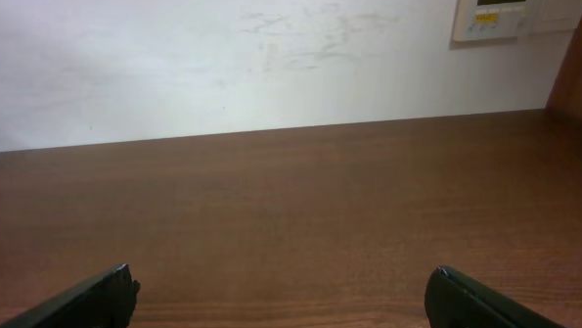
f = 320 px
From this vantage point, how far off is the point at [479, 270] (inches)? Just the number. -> 12.0
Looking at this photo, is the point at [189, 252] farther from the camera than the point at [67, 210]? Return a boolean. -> false
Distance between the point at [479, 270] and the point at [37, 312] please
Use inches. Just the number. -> 13.4
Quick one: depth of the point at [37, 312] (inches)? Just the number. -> 2.4
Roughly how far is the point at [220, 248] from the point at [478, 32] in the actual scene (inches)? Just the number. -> 21.6
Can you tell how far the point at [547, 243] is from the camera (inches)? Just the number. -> 13.0
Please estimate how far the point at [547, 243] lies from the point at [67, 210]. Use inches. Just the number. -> 22.7
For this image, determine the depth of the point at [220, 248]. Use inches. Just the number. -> 13.7
